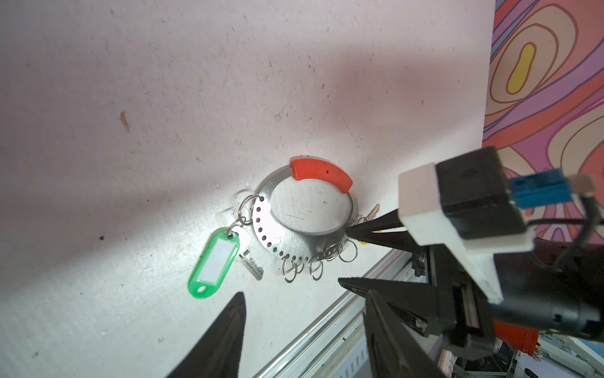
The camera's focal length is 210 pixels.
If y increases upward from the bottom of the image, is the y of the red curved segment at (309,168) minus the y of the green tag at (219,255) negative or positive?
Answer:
positive
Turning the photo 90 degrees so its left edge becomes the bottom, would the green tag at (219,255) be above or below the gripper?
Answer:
below
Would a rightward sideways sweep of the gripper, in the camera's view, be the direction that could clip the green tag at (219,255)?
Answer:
no
